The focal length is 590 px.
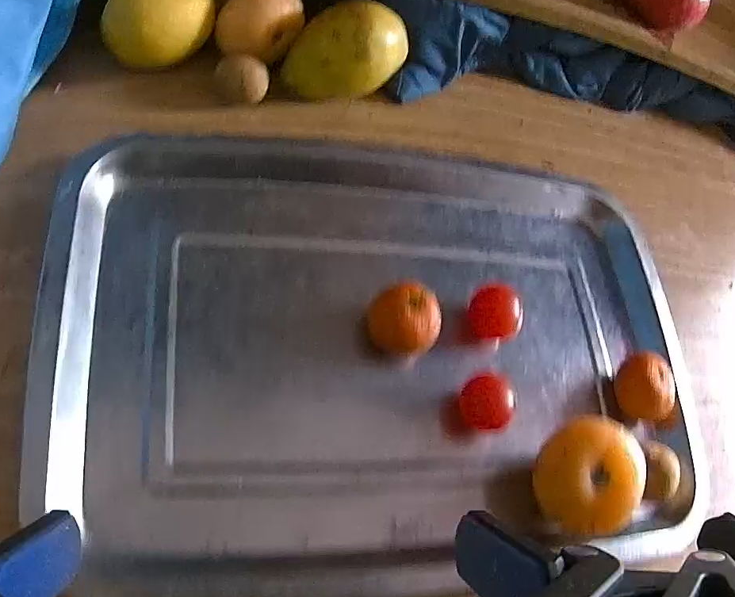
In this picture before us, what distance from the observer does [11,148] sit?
0.249 m

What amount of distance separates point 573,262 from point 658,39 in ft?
0.627

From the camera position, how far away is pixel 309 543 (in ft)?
0.662

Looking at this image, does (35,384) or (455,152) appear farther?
(455,152)

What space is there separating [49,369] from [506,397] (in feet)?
0.584

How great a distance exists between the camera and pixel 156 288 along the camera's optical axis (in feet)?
0.765

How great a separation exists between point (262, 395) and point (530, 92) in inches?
10.85

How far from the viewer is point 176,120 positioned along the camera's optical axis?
0.282 metres

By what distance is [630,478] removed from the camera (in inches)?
8.10

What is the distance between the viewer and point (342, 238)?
269mm

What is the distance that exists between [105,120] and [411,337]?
0.614 feet

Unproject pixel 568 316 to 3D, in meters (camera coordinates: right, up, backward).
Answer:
(0.102, -0.007, -0.286)

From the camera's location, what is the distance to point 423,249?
0.915 feet

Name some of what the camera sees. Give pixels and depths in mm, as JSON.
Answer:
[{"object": "steel tray", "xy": [105, 315], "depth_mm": 222}, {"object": "pear", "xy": [346, 47], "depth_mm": 282}, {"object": "lemon", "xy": [158, 19], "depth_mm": 263}, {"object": "big orange fruit", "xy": [589, 474], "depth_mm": 205}]

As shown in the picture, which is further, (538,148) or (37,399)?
(538,148)

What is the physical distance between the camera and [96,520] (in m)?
0.183

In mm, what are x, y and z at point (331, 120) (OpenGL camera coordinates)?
(-17, 96, -308)

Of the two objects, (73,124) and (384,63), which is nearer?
(73,124)
